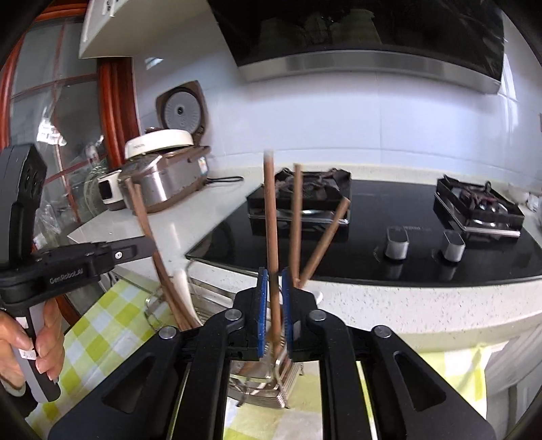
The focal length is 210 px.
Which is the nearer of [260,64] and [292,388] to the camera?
[292,388]

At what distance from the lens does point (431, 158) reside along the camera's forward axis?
546 mm

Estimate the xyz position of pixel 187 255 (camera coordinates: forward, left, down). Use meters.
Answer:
(0.351, 0.152, 0.057)

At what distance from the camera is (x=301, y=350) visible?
2.60 inches

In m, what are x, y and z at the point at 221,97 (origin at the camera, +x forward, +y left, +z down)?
(0.706, 0.201, -0.500)

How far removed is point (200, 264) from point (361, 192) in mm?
434

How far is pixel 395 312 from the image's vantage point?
195 mm

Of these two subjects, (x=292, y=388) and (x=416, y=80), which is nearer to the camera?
(x=292, y=388)

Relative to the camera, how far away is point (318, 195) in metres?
0.398

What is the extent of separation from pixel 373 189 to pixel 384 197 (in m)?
0.065

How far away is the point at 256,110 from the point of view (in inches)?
27.33

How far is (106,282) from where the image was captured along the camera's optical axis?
598 millimetres

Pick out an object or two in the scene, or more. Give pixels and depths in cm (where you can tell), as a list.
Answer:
- white spoon handle (183, 291): 21.2 cm
- rack (271, 382)

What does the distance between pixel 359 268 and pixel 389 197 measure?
0.290 m

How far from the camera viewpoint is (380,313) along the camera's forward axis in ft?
0.655

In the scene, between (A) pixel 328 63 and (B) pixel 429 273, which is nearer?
(B) pixel 429 273

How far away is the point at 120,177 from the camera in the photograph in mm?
547

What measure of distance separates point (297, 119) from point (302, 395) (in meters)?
0.749
